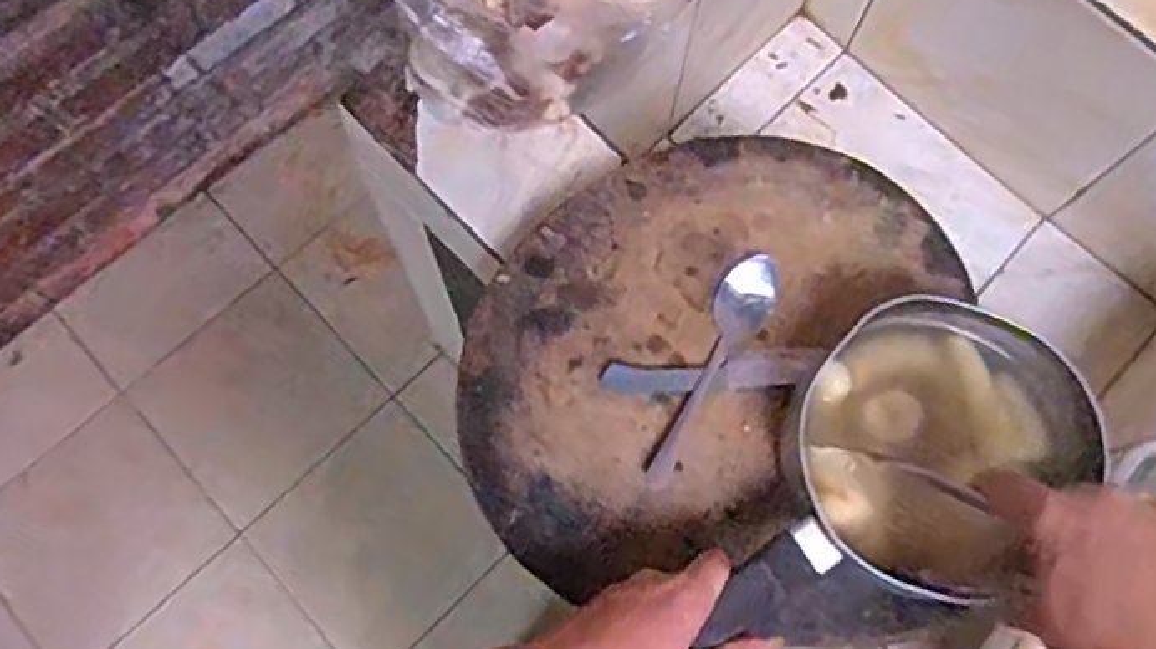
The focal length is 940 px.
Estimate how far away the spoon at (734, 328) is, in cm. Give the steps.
Edges: (766, 254), (652, 483)
Physical span parallel to the image plane ≈ 17.1 cm
Span in the image = √((766 - 652)² + (483 - 254)²) = 256 px
Distance = focal length × physical span / span in the image = 940 × 17.1 / 256 = 62.8 cm
